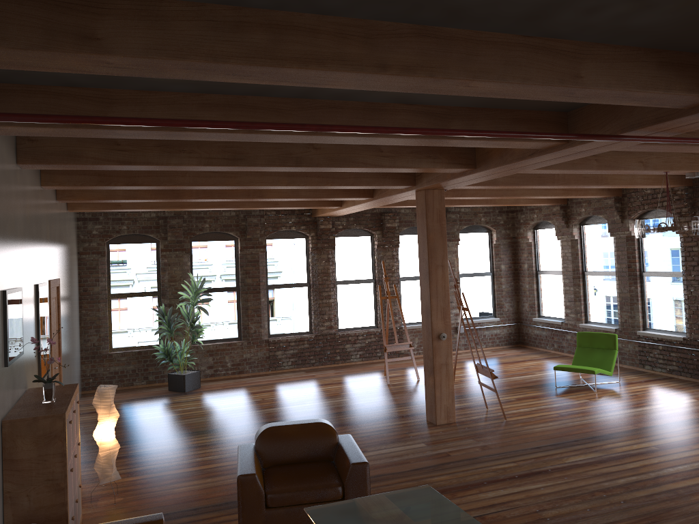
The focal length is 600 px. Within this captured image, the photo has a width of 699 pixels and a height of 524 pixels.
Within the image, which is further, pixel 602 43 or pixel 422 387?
pixel 422 387

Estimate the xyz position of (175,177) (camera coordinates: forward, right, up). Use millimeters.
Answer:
(6875, -1983, 641)

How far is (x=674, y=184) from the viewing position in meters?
9.46

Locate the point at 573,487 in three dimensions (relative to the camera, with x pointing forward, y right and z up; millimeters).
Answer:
(5624, 2085, -2358)

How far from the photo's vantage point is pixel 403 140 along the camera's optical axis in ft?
15.5

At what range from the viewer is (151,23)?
2.61 m

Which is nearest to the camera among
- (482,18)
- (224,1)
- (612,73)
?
(224,1)

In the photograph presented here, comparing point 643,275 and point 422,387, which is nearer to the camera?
point 422,387

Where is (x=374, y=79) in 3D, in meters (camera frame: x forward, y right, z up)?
(3.06, 0.13, 0.78)

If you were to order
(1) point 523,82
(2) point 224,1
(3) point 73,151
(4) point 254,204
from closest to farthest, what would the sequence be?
(2) point 224,1
(1) point 523,82
(3) point 73,151
(4) point 254,204

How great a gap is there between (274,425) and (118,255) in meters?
7.01

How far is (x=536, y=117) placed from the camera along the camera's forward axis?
5059 mm

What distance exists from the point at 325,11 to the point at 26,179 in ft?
13.0

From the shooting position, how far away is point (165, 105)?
13.2 feet

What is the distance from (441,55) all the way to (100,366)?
988 centimetres

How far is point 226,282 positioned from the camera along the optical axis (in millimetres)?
11974

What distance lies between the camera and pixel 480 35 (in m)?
3.18

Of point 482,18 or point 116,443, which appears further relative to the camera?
point 116,443

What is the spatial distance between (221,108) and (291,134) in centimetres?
51

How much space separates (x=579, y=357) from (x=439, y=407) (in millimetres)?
3494

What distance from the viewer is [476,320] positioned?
44.8 feet

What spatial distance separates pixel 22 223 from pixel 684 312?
9782mm

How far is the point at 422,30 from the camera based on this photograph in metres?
3.06
